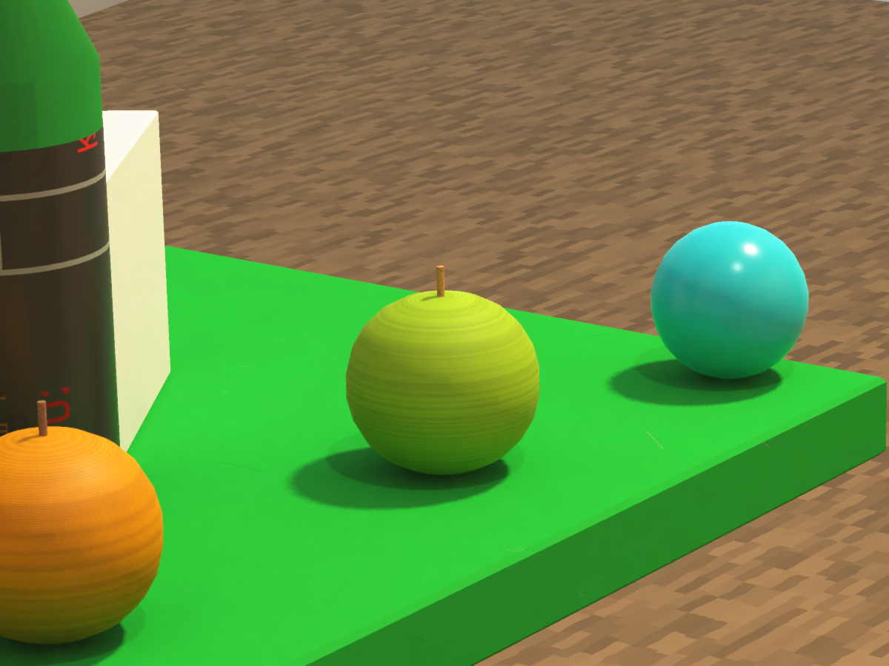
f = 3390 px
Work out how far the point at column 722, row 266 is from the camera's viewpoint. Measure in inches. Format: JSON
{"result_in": 47.2}
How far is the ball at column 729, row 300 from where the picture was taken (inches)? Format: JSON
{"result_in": 47.1}
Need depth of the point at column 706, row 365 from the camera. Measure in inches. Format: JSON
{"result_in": 47.7}
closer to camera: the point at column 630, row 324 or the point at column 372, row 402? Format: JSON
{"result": "point at column 372, row 402"}
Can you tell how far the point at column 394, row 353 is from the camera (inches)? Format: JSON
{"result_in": 43.5}
